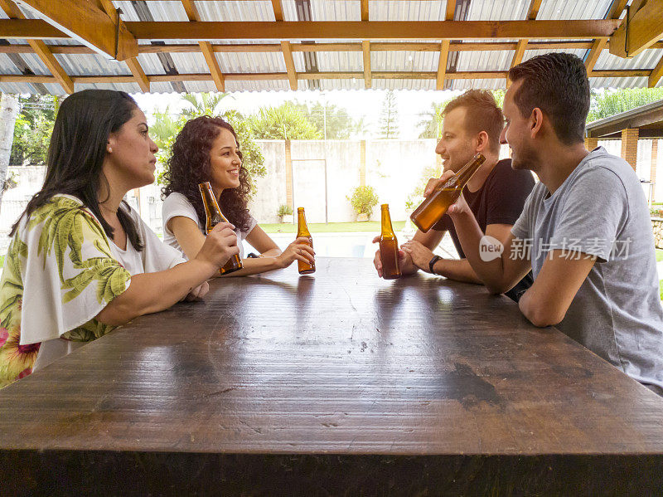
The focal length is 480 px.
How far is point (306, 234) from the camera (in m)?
2.154
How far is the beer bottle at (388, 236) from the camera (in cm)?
190.5
